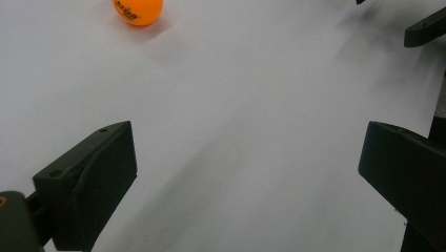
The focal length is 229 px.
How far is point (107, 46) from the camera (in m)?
0.18
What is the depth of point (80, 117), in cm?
15.4
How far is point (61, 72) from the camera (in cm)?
16.6
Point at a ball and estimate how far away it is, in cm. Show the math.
Position in the image: (137, 12)
Edge pixels: (118, 13), (160, 13)
Span in the image = 160 - 118 = 42 px
Actual span ≈ 3.3 cm
Distance from the camera = focal length · actual span / span in the image = 229 · 3.3 / 42 = 18.0 cm
